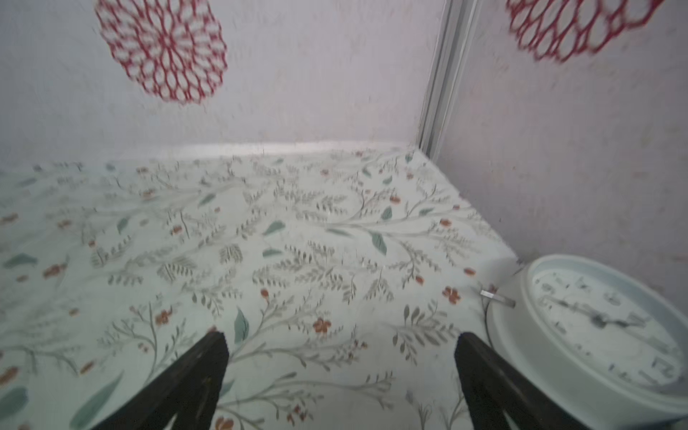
<question>How much lateral travel brings the tool tip in line with the white alarm clock?</question>
<answer>6.7 in to the right</answer>
<question>0.81 in forward along the gripper axis — would that still leave it short of the white alarm clock?</question>
<answer>yes</answer>
